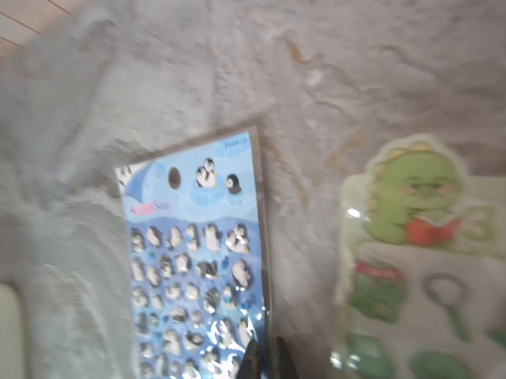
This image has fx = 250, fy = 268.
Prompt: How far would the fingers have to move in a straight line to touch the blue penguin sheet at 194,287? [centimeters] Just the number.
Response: 4.7

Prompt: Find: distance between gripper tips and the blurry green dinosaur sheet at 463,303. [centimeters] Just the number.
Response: 6.6

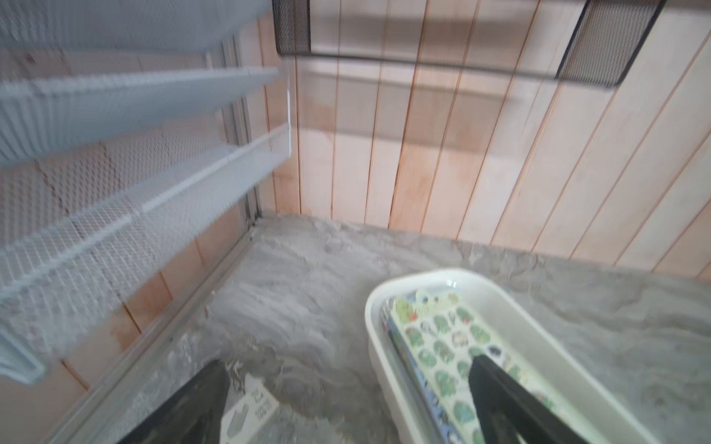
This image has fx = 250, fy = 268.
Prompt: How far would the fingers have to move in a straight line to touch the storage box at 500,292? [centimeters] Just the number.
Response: 23.8

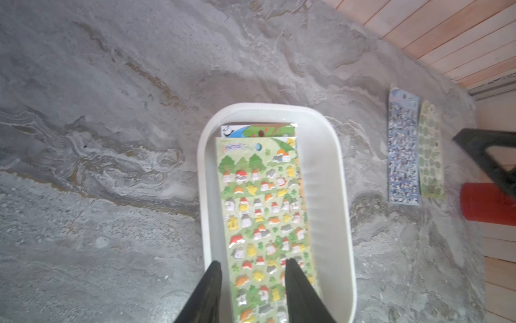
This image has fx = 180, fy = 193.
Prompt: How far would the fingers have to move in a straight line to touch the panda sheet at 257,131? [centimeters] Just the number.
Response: 13.0

